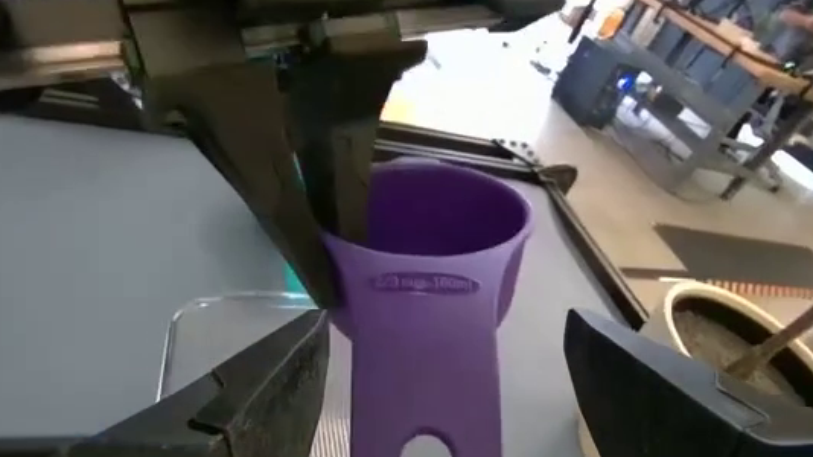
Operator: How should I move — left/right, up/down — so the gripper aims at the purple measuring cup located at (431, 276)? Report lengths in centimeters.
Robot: Left: 0.6 centimetres and up: 0.1 centimetres
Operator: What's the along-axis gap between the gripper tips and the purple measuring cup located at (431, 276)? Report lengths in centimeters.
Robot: 3.4 centimetres
